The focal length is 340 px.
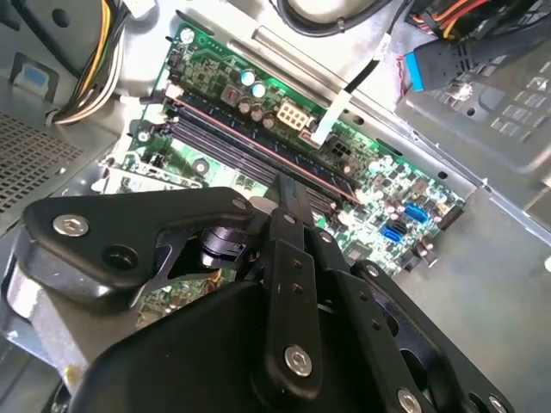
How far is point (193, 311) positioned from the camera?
0.072 metres

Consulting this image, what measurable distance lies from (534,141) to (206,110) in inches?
6.35

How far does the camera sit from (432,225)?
27.9 cm

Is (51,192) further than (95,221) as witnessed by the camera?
Yes

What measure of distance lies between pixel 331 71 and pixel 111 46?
142 millimetres

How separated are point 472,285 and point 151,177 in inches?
9.25

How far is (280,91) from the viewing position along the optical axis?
0.730 feet

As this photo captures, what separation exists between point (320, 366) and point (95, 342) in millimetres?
42

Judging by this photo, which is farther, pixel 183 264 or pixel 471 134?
pixel 471 134

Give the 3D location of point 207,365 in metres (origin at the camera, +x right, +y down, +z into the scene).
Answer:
(-0.012, 0.029, 0.061)

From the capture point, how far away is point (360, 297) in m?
0.091

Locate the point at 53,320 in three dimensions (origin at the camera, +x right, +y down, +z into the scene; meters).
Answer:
(-0.042, 0.022, 0.063)

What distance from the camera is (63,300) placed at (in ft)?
0.213

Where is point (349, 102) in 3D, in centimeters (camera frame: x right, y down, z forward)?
(5.3, -7.2, 23.8)

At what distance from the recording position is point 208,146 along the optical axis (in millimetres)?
234

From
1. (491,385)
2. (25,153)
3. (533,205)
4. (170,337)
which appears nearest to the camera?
(170,337)

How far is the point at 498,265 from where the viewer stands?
0.745 ft

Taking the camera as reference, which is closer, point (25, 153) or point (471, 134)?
point (471, 134)

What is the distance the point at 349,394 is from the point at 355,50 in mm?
216

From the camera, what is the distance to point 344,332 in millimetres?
81

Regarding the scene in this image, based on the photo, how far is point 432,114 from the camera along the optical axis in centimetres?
19.4

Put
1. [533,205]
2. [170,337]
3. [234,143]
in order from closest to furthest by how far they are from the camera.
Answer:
[170,337] → [533,205] → [234,143]

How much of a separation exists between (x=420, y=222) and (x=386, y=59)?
12.6 cm
